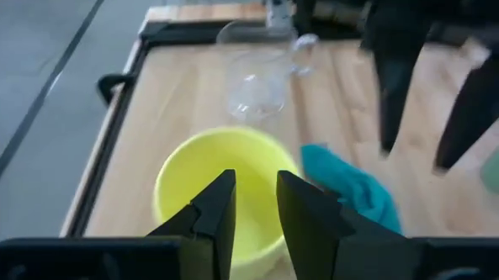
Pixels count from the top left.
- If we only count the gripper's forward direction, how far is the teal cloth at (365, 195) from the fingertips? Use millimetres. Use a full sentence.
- The approach depth from the fingertips to the teal cloth at (365, 195) is about 193 mm.
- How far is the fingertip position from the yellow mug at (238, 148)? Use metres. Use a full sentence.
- From the fingertips, the distance to the yellow mug at (238, 148) comes to 0.079 m.
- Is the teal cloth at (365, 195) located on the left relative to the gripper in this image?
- no
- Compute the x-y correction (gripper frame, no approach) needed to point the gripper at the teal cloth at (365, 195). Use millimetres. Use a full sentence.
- The alignment correction needed for the teal cloth at (365, 195) in the tool frame is 154 mm to the right and 130 mm down.
